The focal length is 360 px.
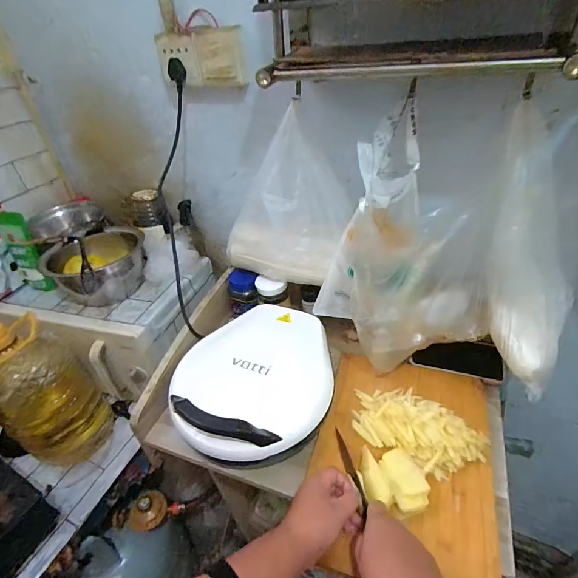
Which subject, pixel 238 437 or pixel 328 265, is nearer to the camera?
pixel 238 437

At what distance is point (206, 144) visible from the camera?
73.6 cm

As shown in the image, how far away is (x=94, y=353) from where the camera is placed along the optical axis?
74.8 centimetres

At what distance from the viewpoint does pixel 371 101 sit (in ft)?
1.77

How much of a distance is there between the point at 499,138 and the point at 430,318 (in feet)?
0.91

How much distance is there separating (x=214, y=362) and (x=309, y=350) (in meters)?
0.17

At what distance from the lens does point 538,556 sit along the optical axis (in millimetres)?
1122

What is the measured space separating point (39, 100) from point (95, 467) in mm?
853

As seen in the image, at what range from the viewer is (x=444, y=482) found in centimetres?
51.3

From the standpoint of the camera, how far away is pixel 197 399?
551mm

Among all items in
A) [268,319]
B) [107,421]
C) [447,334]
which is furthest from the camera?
[107,421]

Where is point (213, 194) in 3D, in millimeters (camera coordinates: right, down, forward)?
(-172, -215, 819)

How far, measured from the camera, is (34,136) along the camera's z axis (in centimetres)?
87.9

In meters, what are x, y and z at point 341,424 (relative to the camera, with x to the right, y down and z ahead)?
(0.087, 0.225, 0.599)

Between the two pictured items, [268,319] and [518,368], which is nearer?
[518,368]

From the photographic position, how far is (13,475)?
2.174 ft

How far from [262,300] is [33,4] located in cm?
74.0

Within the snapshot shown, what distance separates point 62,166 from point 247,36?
0.64 metres

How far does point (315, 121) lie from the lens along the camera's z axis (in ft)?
1.91

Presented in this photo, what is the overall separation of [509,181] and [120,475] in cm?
88.9

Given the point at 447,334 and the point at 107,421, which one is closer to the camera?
the point at 447,334

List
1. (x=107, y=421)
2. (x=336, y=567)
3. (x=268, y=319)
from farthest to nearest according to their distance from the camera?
(x=107, y=421), (x=268, y=319), (x=336, y=567)

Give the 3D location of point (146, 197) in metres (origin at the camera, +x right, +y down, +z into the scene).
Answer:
(-0.339, -0.219, 0.857)
